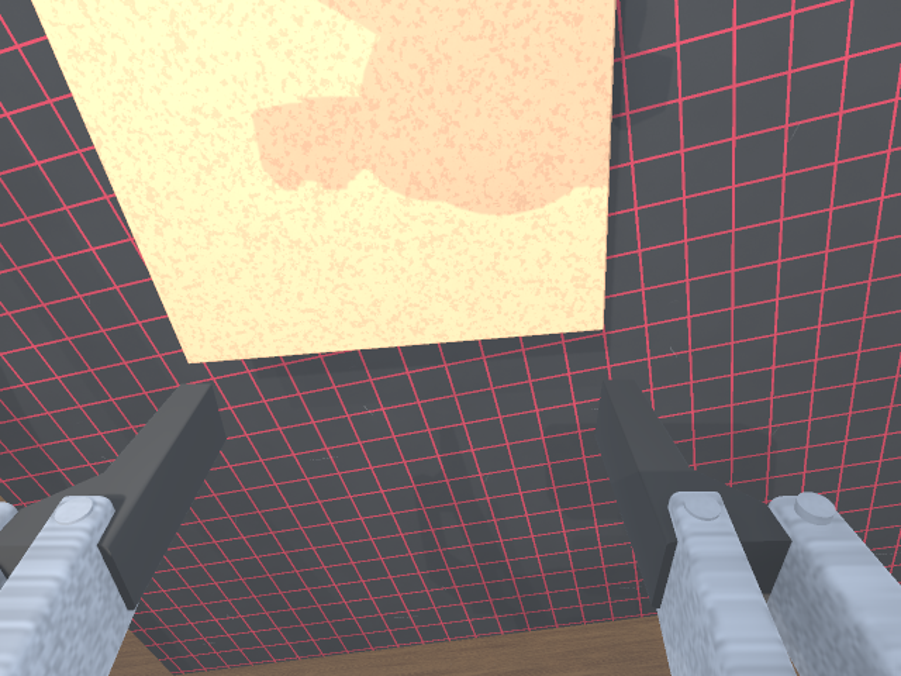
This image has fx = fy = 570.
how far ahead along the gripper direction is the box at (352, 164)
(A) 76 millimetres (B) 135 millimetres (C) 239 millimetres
(B)
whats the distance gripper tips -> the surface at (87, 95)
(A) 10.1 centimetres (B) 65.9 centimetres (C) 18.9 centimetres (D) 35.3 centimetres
(C)
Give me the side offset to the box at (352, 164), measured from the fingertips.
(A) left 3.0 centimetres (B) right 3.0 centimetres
(A)
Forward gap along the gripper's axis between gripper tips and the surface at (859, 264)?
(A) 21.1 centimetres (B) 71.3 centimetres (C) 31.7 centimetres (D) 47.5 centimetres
(A)
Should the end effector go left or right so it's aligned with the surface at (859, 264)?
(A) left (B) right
(B)
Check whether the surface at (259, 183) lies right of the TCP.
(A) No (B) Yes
(A)
